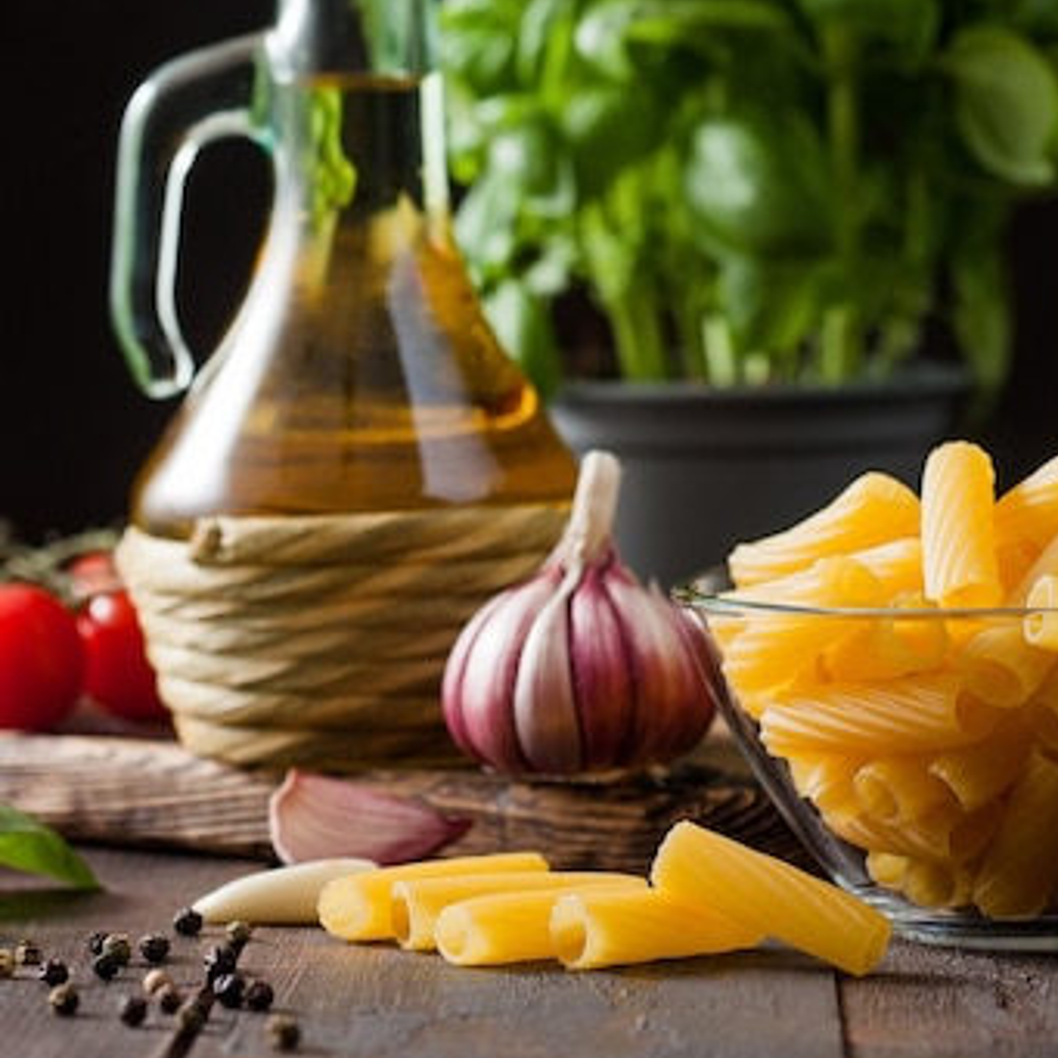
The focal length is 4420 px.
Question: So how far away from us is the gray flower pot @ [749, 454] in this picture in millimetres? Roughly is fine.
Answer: 1109 mm

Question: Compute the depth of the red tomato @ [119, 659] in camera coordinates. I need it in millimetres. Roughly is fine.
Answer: 1036 mm

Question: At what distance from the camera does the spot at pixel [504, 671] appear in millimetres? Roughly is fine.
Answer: 883 mm

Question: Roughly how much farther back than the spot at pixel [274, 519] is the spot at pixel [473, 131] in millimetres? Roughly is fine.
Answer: 225 mm

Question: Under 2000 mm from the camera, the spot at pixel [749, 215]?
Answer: yes

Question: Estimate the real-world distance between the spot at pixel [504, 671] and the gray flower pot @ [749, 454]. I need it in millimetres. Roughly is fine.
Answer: 234 mm

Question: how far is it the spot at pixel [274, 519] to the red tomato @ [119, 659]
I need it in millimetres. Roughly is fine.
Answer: 128 mm

